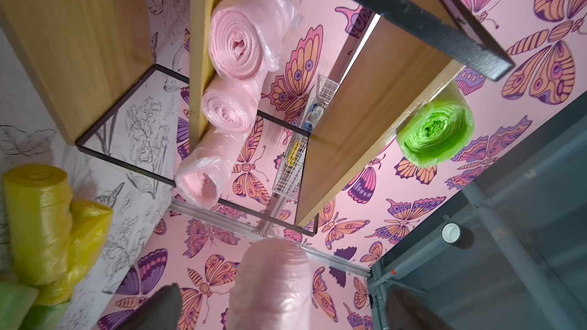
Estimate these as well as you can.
An arrow drawn on the photo from the green roll seen at [439, 130] to the yellow roll seen at [36, 187] points which way horizontally, right or left?
left

Once the picture is rotated 180 degrees, which would have the smaller top-origin y pixel value, the green roll seen at [439, 130] or the yellow roll seen at [36, 187]?
the yellow roll

To find the pale pink roll seen at [254, 17] in the image after spotting the yellow roll seen at [36, 187], should I look right or left?
right

Is the green roll seen at [439, 130] the wrong answer to 'which is more to the left in this image, the green roll seen at [439, 130] or the pale pink roll seen at [254, 17]?'
yes

